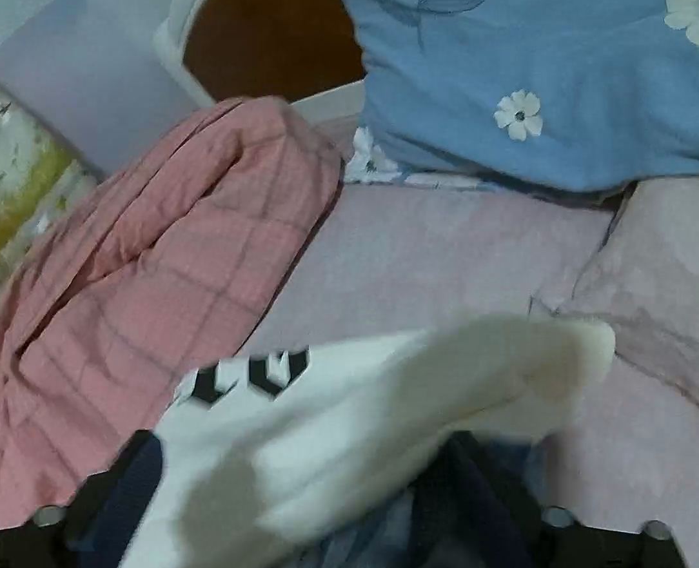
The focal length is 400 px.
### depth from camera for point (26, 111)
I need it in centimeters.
It's 72.5 cm away.

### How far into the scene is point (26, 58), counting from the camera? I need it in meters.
Its depth is about 0.696 m.

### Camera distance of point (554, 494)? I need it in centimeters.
Somewhere near 18.5 cm.

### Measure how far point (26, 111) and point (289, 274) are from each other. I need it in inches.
The distance is about 37.0 in.

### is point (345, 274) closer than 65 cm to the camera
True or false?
true

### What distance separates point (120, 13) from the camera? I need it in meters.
The depth is 0.848 m.

